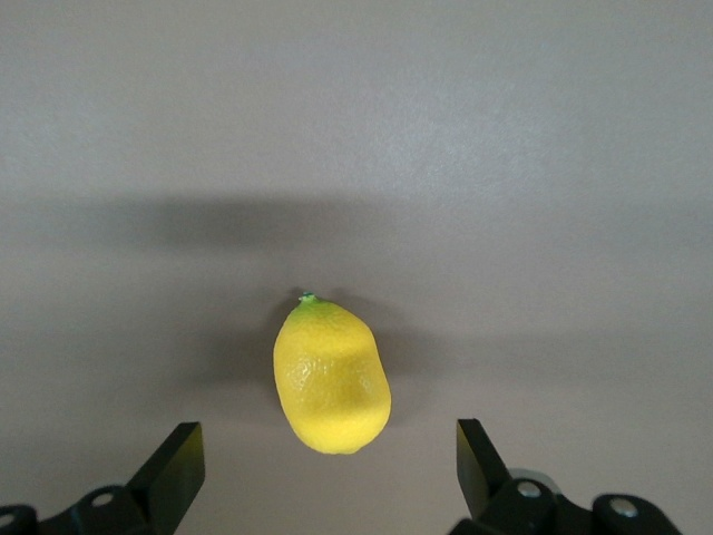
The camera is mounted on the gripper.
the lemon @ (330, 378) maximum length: 9.3 cm
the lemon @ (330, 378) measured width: 5.8 cm
